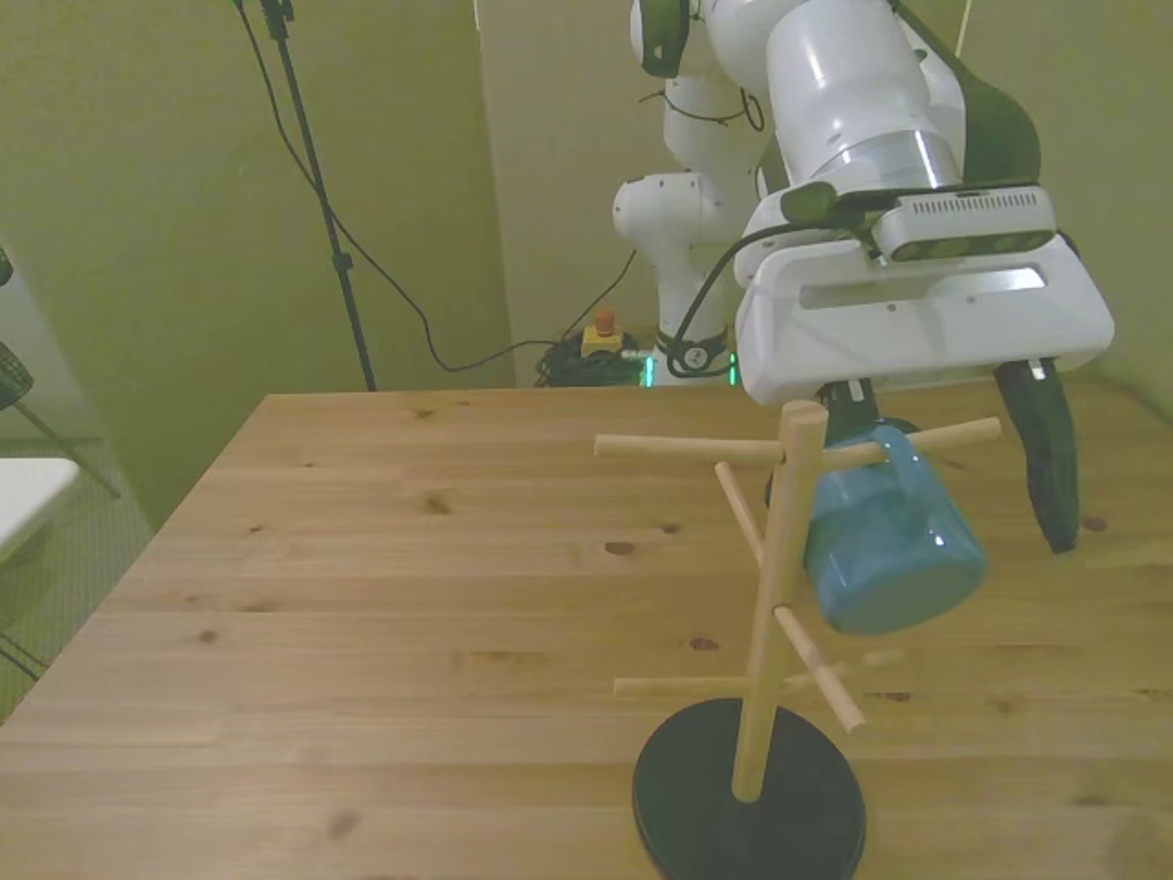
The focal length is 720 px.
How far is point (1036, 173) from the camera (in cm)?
47.9
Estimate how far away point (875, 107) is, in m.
0.40
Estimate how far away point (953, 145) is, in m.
0.47
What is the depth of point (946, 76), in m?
0.52
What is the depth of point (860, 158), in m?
0.39
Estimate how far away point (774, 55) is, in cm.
45.4
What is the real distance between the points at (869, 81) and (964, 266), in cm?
11.6
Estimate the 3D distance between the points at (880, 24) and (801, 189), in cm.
12.1
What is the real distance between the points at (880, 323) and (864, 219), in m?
0.06
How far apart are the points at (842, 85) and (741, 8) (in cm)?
25.4
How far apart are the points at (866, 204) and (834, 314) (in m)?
0.06
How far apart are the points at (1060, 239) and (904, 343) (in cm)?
11.9
